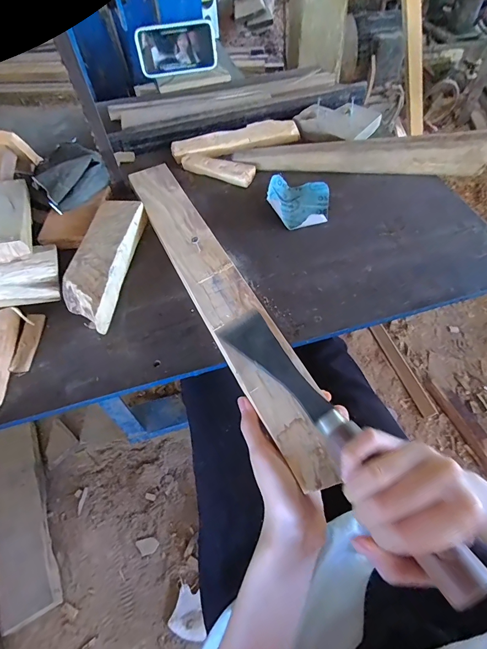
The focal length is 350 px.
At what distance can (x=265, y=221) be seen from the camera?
47.5cm

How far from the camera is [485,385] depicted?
3.774ft

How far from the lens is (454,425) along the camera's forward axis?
106.5cm

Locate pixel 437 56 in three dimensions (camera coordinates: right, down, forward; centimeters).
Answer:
(88.9, -122.8, 161.2)

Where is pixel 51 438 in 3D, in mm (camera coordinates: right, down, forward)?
(-577, 342, 1057)

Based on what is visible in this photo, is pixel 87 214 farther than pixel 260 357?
Yes

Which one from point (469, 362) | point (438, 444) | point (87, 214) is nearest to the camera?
point (87, 214)

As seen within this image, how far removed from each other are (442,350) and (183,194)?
1123mm

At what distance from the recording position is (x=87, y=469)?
101.4cm

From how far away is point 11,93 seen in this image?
2.196 meters

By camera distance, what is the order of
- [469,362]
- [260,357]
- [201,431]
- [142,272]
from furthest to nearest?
1. [469,362]
2. [201,431]
3. [142,272]
4. [260,357]

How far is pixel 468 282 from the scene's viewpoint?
0.407 m

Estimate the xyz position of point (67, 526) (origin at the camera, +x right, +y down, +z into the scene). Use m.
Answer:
(-0.464, 0.532, 0.927)

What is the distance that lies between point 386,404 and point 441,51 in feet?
5.280

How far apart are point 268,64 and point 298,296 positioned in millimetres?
2651

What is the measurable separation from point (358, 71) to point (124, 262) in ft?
4.581

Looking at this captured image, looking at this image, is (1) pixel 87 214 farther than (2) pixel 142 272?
Yes

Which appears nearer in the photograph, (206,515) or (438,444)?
(206,515)

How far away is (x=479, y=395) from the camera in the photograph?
1133 millimetres

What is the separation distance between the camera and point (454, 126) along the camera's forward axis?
76.93 inches

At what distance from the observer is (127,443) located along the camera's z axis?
1.043m

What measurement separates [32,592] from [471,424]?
1233mm

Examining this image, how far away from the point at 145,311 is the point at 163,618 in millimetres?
829
